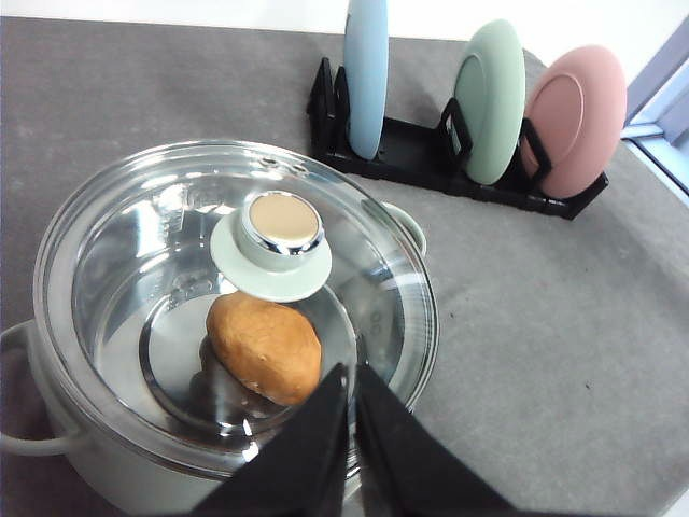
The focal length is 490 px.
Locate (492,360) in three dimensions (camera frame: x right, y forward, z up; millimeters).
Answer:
(142, 520, -109)

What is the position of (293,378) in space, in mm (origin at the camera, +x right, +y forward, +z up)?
(-44, 331, -82)

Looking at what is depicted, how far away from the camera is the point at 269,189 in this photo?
38.3cm

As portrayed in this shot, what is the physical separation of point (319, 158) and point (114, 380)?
14.32 inches

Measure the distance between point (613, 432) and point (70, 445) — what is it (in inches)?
19.79

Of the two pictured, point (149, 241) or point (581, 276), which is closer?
point (149, 241)

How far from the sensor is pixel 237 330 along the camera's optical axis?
1.078ft

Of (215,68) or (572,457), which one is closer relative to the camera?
(572,457)

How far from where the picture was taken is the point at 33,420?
34.3cm

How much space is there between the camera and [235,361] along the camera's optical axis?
33.2cm

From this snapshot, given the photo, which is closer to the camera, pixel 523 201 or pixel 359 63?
pixel 359 63

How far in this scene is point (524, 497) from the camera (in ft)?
1.43

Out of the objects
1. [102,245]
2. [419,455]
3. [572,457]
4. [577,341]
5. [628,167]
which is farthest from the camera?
[628,167]

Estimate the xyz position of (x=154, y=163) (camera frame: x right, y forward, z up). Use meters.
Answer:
(-0.140, 0.338, 0.065)

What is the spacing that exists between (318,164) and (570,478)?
1.226 feet

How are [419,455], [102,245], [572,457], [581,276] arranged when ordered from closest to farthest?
[419,455] < [102,245] < [572,457] < [581,276]

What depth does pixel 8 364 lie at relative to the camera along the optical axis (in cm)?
36.0

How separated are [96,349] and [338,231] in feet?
0.63

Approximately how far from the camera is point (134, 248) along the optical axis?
0.35 metres

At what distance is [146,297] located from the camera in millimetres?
375

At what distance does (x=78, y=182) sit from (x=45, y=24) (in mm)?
277

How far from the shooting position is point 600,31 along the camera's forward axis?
46.23 inches

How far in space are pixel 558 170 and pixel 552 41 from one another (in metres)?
0.63
